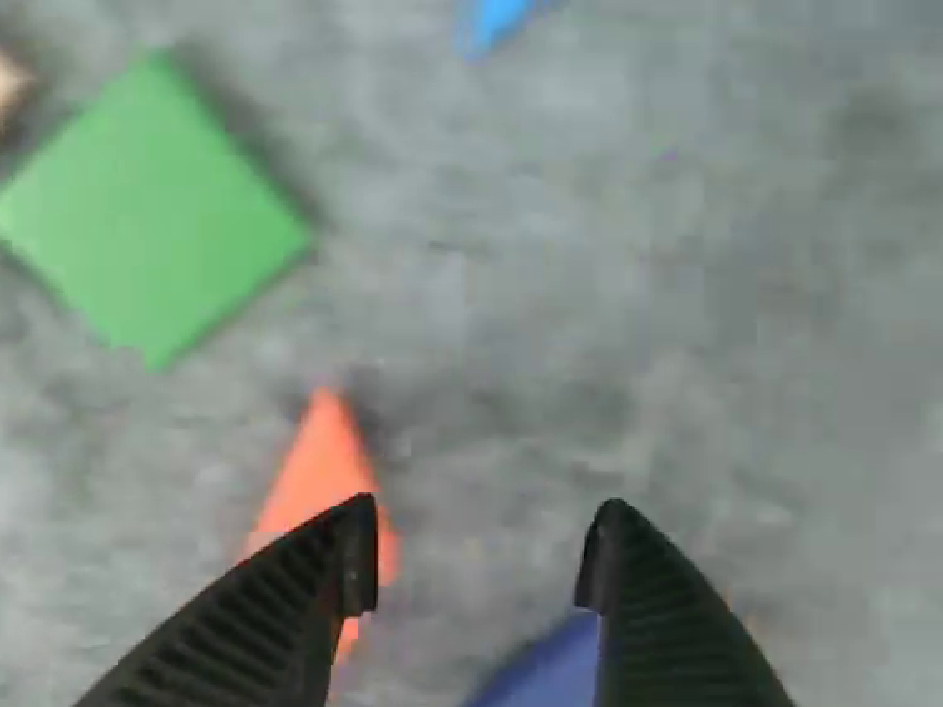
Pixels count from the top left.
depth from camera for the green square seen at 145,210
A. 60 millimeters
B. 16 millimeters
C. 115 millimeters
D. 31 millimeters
C
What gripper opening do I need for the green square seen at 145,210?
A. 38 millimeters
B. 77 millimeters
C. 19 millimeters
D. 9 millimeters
A
